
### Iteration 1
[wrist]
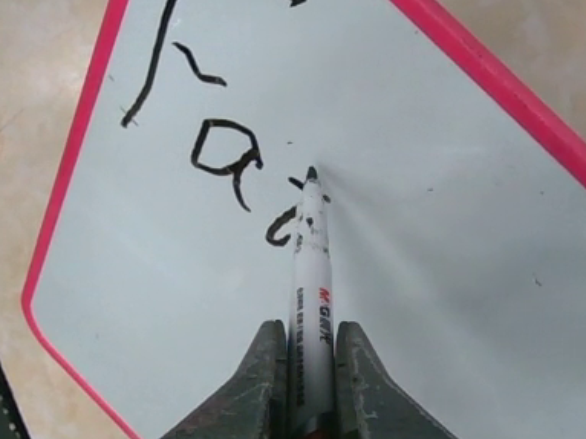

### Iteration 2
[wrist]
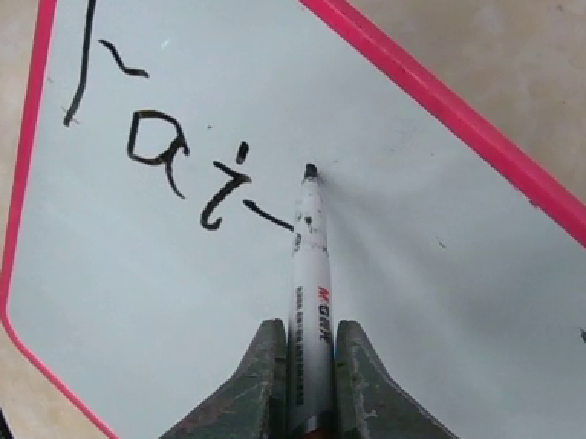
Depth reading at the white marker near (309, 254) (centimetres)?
15.4 centimetres
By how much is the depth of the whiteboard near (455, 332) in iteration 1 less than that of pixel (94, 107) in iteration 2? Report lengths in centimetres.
4.3 centimetres
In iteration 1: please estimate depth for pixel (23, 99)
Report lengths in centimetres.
39.9 centimetres
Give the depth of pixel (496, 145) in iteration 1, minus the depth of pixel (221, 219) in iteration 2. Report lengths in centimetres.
-6.9 centimetres
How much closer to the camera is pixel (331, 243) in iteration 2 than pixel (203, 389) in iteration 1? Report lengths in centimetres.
9.3 centimetres
